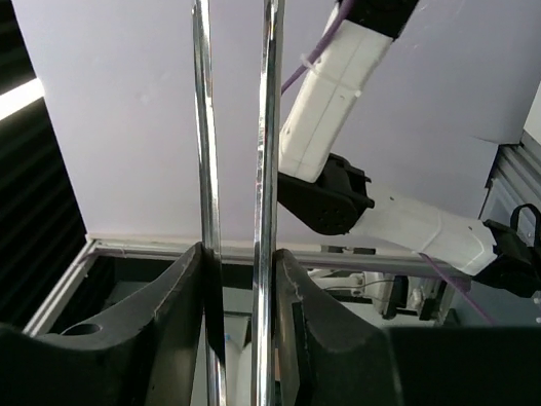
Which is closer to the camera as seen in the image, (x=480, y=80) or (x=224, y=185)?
(x=480, y=80)

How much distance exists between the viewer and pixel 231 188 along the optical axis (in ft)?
2.947

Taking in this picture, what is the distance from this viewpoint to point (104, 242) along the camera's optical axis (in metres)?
1.027

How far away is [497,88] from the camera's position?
0.735m

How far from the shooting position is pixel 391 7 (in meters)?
0.344

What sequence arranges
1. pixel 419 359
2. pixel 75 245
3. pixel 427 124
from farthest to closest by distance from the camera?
pixel 75 245, pixel 427 124, pixel 419 359

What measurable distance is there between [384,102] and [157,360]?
30.25 inches

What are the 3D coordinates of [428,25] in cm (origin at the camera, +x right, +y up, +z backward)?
(26.8, 30.1, -68.7)

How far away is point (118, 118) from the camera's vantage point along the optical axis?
2.737 feet

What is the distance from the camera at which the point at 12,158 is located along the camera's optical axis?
2534mm

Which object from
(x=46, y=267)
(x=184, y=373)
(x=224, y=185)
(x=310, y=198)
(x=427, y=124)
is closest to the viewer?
(x=184, y=373)

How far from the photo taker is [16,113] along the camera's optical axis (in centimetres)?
255.5

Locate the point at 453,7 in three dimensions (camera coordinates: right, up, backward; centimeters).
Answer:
(30.1, 32.1, -66.8)

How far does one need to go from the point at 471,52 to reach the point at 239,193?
20.52 inches

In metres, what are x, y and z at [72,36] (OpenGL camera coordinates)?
(-0.375, 0.315, -0.747)

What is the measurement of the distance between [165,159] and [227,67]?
252mm

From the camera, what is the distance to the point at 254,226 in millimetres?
950

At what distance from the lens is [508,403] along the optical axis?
31 mm

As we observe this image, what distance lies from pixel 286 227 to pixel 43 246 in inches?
103.69

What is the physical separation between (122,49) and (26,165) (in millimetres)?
2294

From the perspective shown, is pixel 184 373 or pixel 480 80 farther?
pixel 480 80

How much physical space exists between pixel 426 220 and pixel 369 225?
7.8 cm

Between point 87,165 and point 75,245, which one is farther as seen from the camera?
point 75,245
